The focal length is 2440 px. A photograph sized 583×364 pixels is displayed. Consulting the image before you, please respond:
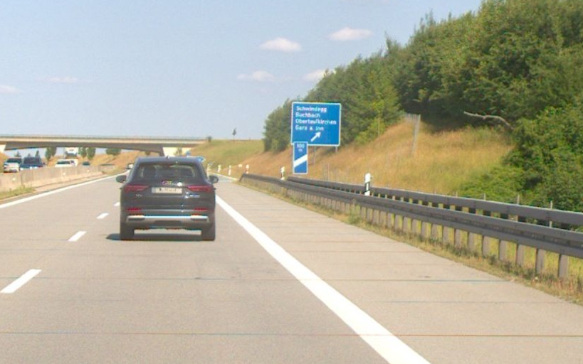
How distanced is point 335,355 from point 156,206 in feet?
80.9

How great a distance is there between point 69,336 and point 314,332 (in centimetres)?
221

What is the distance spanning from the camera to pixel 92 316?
23.2 m

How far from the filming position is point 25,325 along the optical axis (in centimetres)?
2195

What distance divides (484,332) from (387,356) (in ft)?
9.15

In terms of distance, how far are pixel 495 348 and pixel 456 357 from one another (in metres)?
0.90

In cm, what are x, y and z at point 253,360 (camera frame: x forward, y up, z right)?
(1841, -134, -29)

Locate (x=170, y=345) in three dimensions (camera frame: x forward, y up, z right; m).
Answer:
(19.98, -1.33, -0.99)

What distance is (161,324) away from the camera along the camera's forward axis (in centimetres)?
2220

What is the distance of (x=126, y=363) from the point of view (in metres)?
18.0

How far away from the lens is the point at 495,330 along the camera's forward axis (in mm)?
21840

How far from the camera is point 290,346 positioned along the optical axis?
19.9 metres

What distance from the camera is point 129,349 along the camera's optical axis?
1921 cm

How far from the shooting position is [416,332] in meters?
21.6

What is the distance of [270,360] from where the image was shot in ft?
60.5

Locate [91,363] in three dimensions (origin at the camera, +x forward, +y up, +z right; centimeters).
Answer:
(1798, -134, -148)
